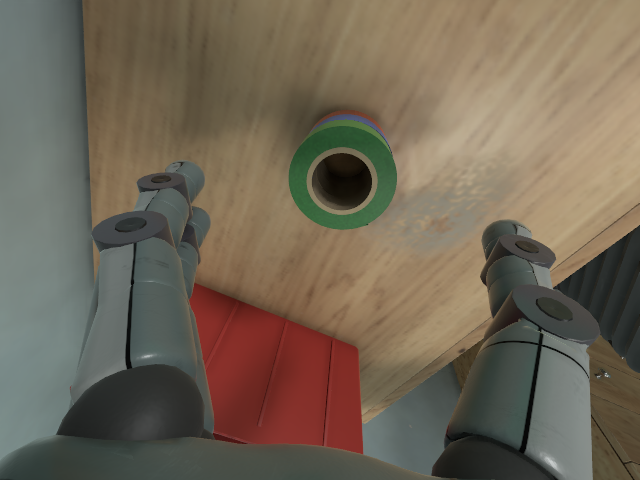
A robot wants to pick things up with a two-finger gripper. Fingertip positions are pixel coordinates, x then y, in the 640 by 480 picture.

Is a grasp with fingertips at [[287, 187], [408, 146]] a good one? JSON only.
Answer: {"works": true}

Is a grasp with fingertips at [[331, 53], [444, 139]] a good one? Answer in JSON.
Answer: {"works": false, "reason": "slips"}

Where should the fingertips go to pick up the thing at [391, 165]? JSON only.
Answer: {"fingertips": [[282, 159], [406, 173]]}

